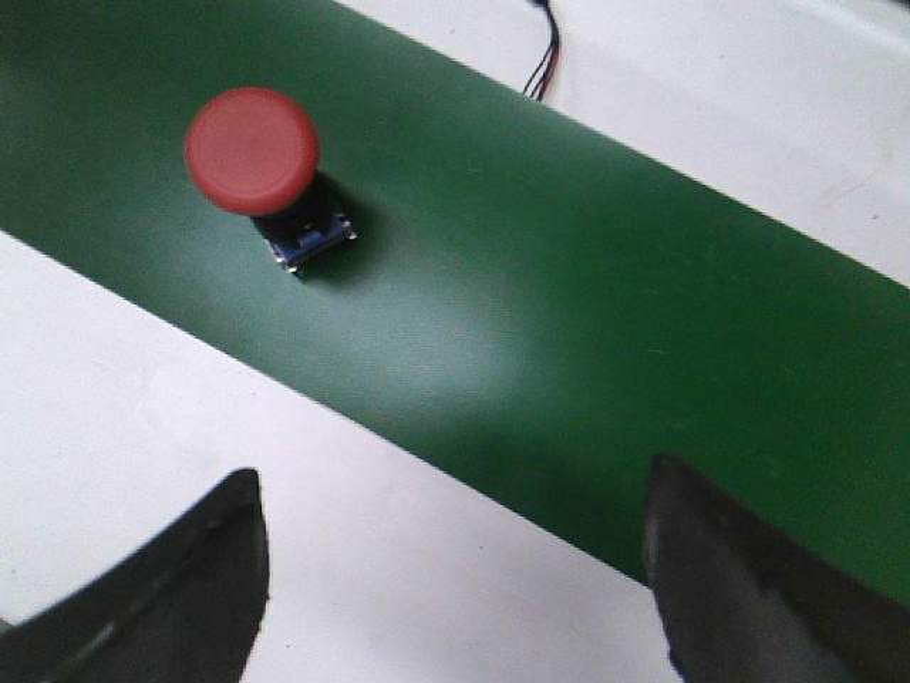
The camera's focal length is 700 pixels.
**Question:** What direction, left or right, puts the gripper in line with the red button? Answer in JSON.
**Answer:** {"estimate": "left"}

**Question:** What's the horizontal offset of the green conveyor belt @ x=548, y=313 from the tool tip in this view? Use millimeters. Answer in JSON. Use signs: + is left.
**Answer:** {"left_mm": -33}

**Question:** After going 50 mm forward, am I still short of the red button? Answer in JSON.
**Answer:** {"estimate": true}

